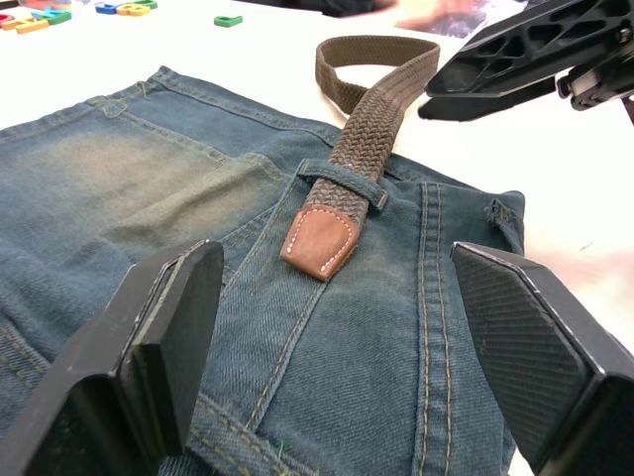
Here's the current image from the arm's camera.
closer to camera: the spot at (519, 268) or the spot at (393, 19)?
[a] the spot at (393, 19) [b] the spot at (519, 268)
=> b
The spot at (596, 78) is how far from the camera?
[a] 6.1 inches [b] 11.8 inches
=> a
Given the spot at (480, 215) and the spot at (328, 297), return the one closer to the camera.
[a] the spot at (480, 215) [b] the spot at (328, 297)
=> b
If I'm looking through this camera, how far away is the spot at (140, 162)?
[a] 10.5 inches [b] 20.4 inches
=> a
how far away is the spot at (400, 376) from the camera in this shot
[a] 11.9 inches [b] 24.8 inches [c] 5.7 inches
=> c
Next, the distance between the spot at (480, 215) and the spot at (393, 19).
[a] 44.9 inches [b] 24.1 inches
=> b
